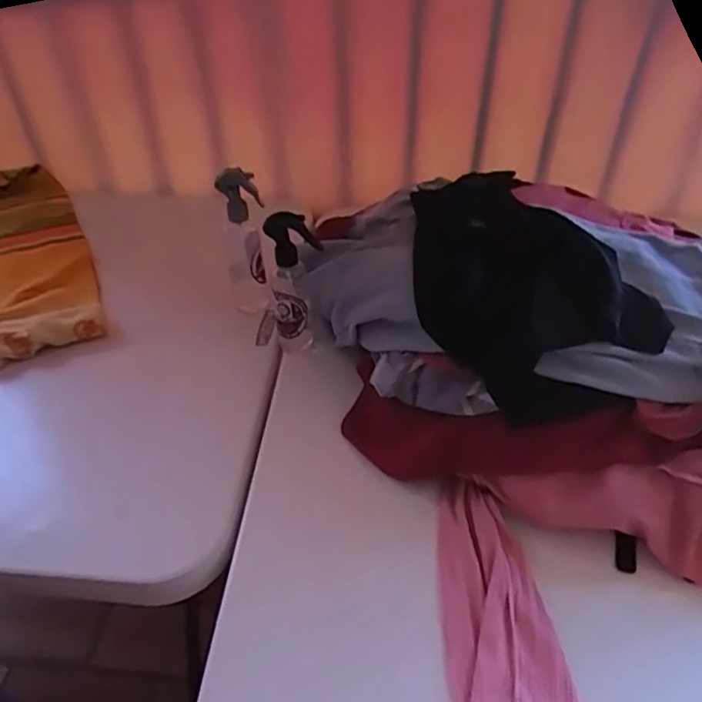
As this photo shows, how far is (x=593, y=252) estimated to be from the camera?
571mm

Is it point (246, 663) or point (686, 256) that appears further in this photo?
point (686, 256)

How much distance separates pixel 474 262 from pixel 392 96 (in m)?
0.73

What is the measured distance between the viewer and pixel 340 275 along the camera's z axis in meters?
0.74

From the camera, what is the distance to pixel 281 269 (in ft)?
2.40

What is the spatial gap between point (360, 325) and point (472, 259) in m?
0.15

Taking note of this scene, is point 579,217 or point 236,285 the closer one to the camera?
point 579,217

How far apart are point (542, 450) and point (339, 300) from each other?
0.968 ft

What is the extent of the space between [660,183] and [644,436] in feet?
2.14

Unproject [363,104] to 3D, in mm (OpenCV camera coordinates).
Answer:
(25, -487, 1156)

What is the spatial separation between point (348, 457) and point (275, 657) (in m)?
0.22

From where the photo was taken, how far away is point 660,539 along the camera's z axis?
0.55 m

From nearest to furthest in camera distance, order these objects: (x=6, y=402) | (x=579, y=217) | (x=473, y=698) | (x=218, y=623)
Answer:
(x=473, y=698) → (x=218, y=623) → (x=579, y=217) → (x=6, y=402)

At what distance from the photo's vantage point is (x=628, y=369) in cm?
54.9

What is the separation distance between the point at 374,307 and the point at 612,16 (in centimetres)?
62.1

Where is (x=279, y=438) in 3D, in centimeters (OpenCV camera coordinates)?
(-8.5, 10.3, 69.0)

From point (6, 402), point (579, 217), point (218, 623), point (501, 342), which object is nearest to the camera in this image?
point (218, 623)

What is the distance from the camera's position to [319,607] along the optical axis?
0.54m

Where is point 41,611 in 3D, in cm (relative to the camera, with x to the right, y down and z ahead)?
(-60.6, 51.1, 114.9)

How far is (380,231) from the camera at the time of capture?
712 mm

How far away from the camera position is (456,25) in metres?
0.91

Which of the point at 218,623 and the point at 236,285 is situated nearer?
the point at 218,623

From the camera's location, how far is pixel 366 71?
109.3cm
